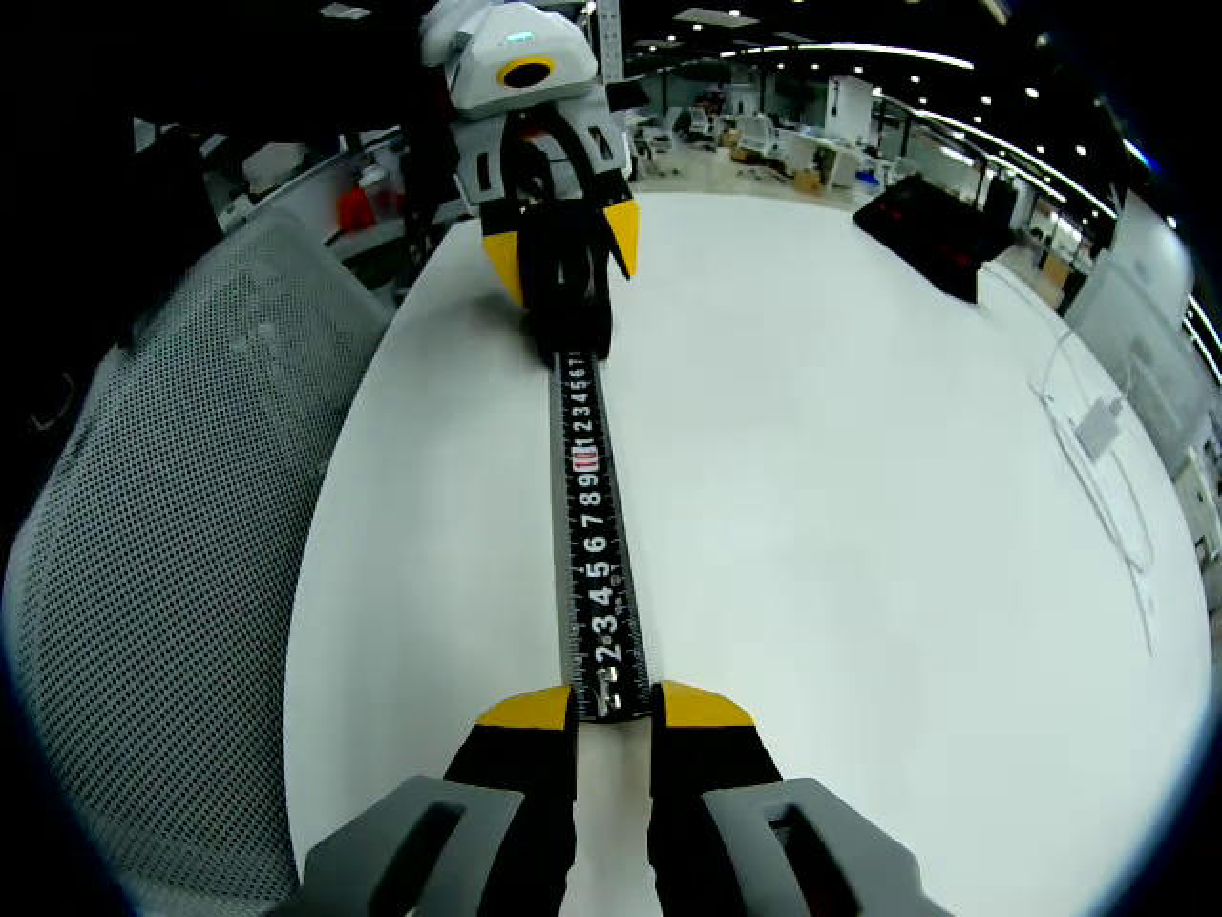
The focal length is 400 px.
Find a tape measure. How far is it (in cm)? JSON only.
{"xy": [608, 677], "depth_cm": 11.6}
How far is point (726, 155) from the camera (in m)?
3.275
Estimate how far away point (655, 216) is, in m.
0.380
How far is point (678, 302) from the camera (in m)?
0.250
